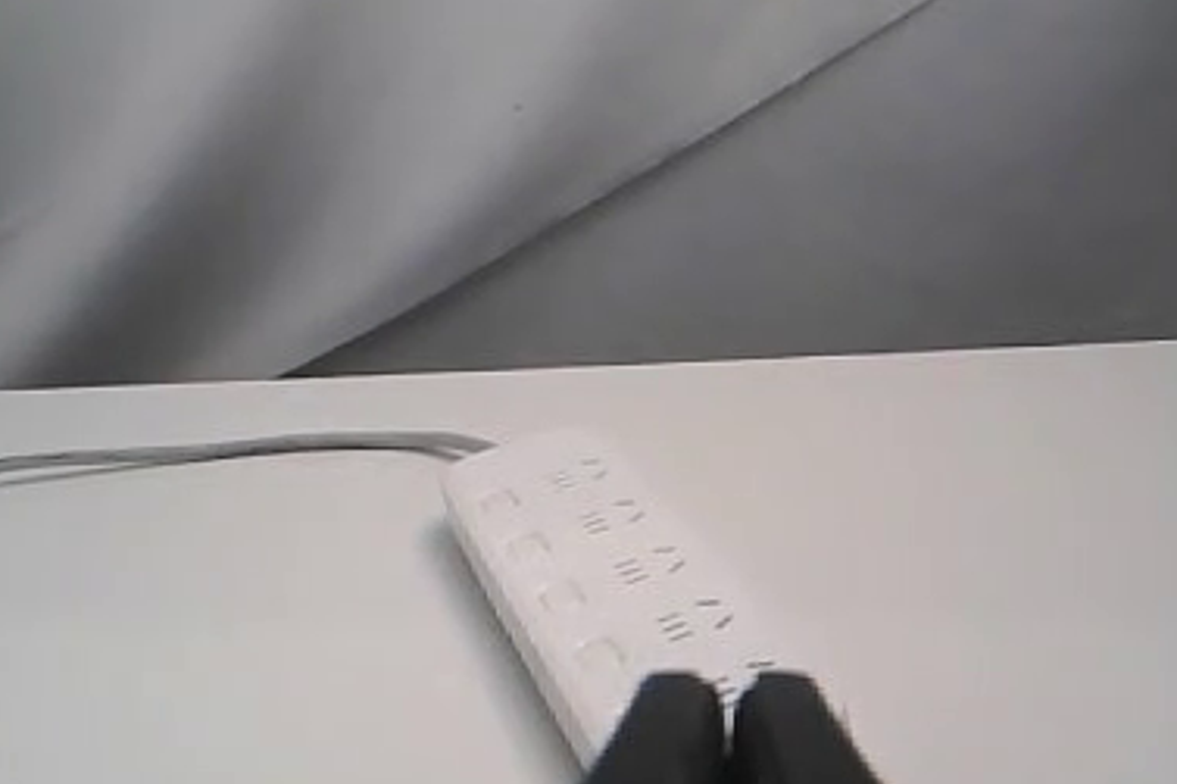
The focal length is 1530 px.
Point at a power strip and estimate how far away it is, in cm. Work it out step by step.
Location: (607, 598)
Endpoints: (509, 633), (692, 532)
Span in pixels = √((692 - 509)² + (633 - 532)²) = 209 px
Real span ≈ 7.5 cm
Depth = focal length × real span / span in pixels = 1530 × 7.5 / 209 = 54.9 cm
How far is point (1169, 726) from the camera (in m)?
0.45
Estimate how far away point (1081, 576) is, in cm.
52.7
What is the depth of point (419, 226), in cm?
103.6
